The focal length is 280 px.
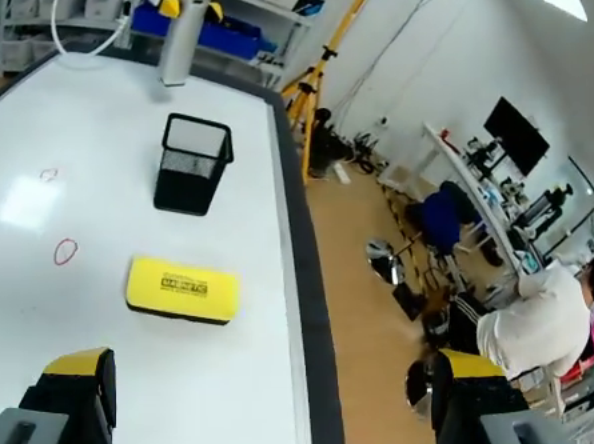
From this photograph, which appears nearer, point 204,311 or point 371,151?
point 204,311

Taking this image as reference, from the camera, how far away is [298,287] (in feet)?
1.164

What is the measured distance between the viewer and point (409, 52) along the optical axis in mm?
2194

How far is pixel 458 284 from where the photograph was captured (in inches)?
77.13

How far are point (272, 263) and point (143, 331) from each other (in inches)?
7.14

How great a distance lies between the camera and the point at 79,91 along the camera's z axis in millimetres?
373

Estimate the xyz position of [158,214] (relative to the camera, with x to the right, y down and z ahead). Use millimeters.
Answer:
(-168, -11, 314)

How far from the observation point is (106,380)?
66 millimetres

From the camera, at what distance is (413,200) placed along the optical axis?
2805 mm

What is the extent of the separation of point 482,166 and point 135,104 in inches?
96.18

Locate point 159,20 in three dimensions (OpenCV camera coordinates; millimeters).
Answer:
(-821, -1283, 1271)

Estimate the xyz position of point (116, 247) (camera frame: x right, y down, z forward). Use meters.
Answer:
(-0.193, 0.026, 0.258)

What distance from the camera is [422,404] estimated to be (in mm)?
1230

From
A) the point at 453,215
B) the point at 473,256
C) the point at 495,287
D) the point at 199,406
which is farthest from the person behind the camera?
the point at 473,256

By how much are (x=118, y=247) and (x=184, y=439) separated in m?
0.208

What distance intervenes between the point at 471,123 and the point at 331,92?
6.285ft

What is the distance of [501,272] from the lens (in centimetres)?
331.8

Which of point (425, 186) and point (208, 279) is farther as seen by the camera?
point (425, 186)

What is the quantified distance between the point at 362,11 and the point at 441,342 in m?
2.619

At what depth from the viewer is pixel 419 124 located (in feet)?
9.290

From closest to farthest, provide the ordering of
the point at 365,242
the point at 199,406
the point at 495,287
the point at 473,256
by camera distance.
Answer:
the point at 199,406 < the point at 365,242 < the point at 495,287 < the point at 473,256

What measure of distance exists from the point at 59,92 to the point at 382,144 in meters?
3.051

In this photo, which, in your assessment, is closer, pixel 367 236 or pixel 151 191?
pixel 151 191
